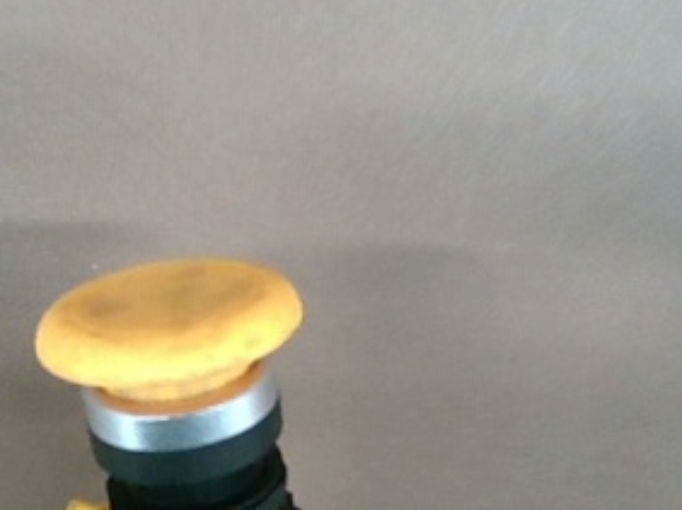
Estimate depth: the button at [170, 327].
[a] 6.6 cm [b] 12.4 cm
[b]

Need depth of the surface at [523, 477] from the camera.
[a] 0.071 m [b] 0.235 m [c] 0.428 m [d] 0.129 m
[b]

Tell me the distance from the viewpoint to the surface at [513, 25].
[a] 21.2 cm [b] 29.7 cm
[a]

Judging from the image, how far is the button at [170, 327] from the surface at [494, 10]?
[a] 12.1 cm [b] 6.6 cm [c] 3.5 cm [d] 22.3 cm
[a]

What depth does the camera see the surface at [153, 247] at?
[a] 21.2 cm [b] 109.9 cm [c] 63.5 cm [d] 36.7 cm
[a]

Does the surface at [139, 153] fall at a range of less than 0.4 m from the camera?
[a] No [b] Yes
[b]

